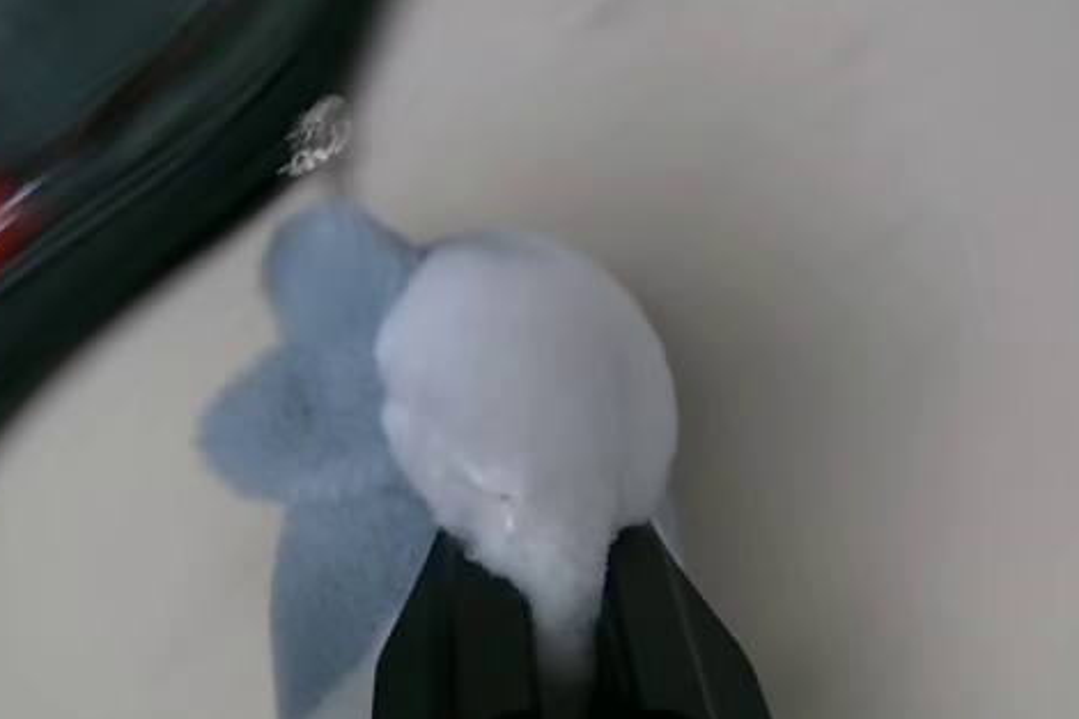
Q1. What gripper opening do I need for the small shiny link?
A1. ~0.4 inches

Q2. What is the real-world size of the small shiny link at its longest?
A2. ~0.7 inches

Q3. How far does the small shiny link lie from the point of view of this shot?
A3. ~7.2 inches

